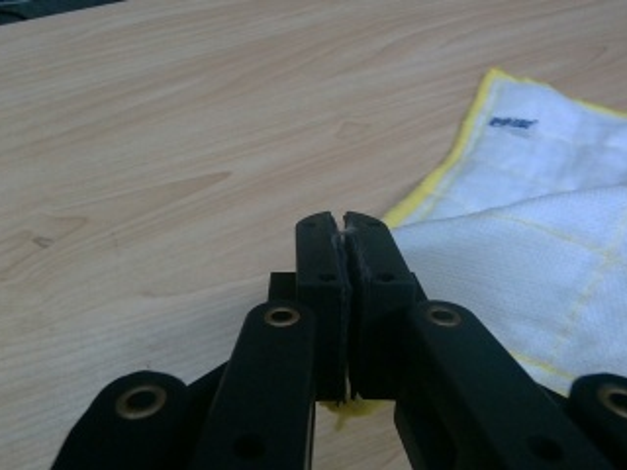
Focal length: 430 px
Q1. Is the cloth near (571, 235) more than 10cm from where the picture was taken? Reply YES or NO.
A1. YES

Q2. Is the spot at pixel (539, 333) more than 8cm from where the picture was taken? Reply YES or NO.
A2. YES

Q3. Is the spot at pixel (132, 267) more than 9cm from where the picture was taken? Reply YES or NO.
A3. YES

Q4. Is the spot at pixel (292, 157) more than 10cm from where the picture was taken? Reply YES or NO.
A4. YES

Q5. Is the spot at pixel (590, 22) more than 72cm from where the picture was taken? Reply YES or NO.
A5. NO

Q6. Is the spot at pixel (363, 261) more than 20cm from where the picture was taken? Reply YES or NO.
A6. NO

